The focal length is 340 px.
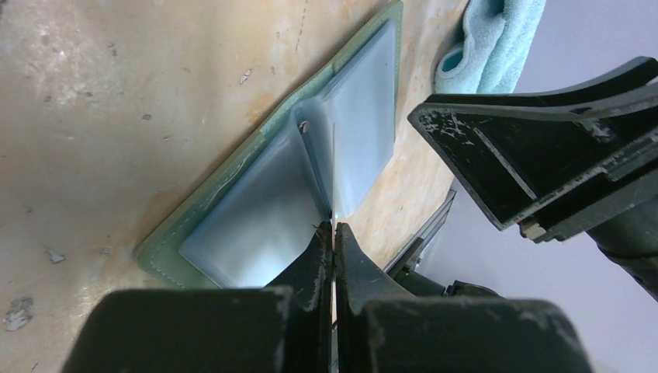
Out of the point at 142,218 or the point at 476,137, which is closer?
the point at 142,218

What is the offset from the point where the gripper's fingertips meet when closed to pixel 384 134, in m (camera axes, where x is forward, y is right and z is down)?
(0.056, 0.030, -0.051)

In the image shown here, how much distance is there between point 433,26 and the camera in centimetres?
23.5

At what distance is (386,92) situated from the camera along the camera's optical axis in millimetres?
185

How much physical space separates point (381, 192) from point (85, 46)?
23.1 cm

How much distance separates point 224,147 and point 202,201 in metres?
0.020

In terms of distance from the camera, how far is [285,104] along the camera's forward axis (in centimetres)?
13.0

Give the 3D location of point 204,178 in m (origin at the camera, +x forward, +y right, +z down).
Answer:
(0.111, -0.043, -0.003)

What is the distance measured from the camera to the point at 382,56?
165mm

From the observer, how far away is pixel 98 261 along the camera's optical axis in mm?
90

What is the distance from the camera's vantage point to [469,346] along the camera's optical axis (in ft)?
0.103

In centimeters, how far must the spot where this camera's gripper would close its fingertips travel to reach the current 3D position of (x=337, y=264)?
4.9

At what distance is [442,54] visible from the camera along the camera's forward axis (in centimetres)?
27.7

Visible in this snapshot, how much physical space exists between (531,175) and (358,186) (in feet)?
0.300

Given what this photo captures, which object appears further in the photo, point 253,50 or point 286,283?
point 253,50

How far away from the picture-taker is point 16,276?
0.075 m

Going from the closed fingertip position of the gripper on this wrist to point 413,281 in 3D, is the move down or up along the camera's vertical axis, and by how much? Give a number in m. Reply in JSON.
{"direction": "down", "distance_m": 0.102}

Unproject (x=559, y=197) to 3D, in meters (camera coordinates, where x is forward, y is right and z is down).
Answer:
(0.165, 0.112, 0.006)

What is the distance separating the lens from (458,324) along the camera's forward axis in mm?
33

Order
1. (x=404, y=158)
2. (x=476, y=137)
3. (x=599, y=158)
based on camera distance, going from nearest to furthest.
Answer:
1. (x=599, y=158)
2. (x=476, y=137)
3. (x=404, y=158)

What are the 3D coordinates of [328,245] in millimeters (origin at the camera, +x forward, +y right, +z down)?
(118, -2, 21)

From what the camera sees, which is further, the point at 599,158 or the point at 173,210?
the point at 599,158

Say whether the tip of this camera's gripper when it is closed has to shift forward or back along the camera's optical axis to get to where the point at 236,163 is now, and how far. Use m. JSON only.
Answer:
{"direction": "back", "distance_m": 0.031}

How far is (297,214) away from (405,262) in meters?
0.327

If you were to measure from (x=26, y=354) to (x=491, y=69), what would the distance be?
0.394 m

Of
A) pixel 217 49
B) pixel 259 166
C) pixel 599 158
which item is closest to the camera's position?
pixel 217 49

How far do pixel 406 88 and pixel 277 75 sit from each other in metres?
0.138
